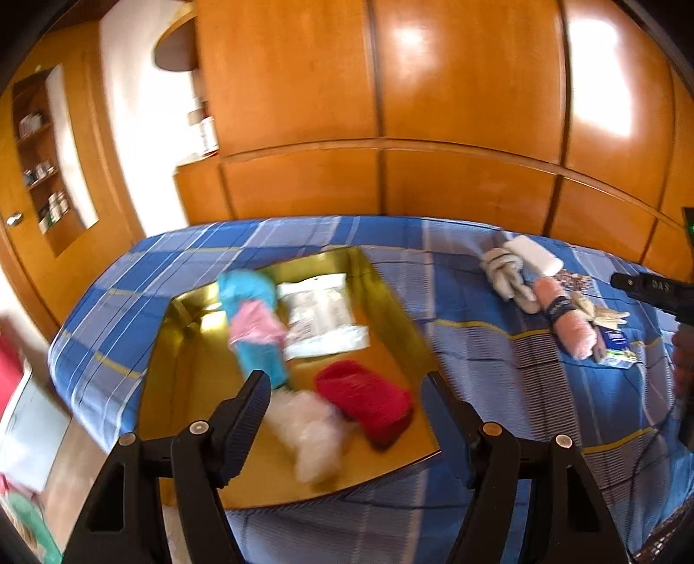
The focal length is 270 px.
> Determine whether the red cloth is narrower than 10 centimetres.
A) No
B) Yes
B
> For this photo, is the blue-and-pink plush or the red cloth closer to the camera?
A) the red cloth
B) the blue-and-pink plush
A
